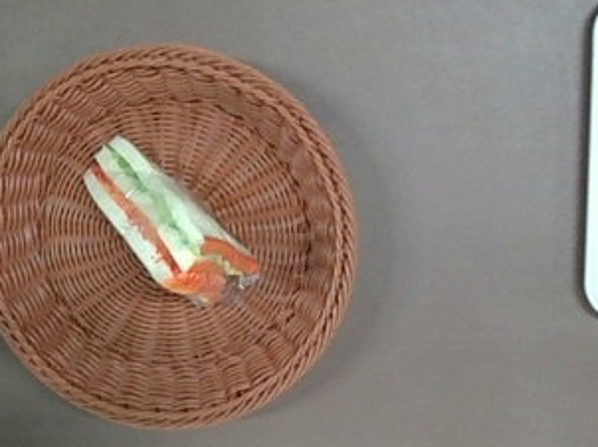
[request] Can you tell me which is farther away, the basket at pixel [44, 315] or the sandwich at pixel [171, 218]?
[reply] Farther: the basket
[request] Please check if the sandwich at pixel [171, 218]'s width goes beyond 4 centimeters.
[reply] yes
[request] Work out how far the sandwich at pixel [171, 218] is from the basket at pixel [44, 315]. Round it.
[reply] 6 inches
